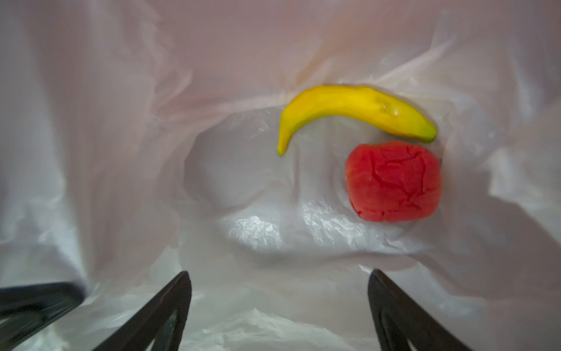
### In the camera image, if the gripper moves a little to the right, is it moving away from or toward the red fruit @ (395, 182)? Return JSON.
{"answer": "toward"}

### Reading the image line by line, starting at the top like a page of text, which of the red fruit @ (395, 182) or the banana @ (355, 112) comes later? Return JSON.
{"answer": "the red fruit"}

